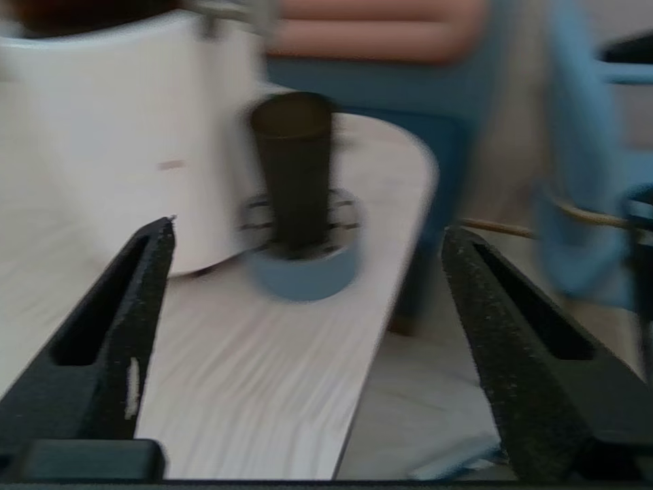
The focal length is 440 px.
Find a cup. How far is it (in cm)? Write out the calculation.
Position in the image: (292, 118)
Edges: (285, 248), (293, 92)
Apparent size = √((293 - 285)² + (248 - 92)²) = 156 px
Real size ≈ 13.7 cm
Depth = focal length × real size / apparent size = 440 × 13.7 / 156 = 38.6 cm
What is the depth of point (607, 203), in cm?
67.9
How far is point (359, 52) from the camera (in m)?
1.130
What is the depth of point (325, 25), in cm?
111.4
